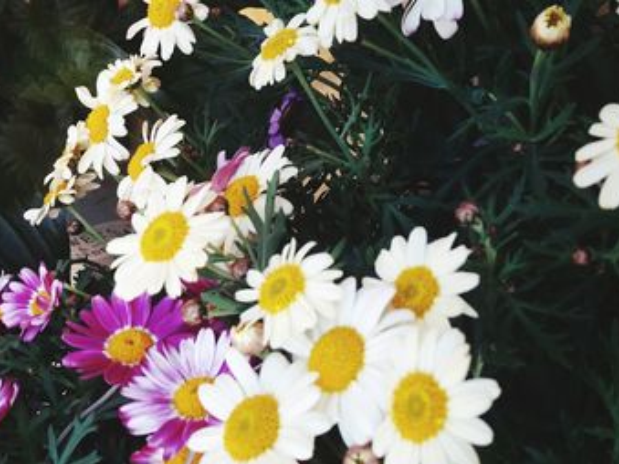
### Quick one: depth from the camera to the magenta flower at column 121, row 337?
371 millimetres

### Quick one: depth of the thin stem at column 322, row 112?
386 millimetres

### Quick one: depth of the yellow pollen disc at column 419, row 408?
283 millimetres

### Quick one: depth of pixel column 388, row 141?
397 millimetres

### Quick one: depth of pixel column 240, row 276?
340 millimetres

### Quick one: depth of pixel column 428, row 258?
303 millimetres

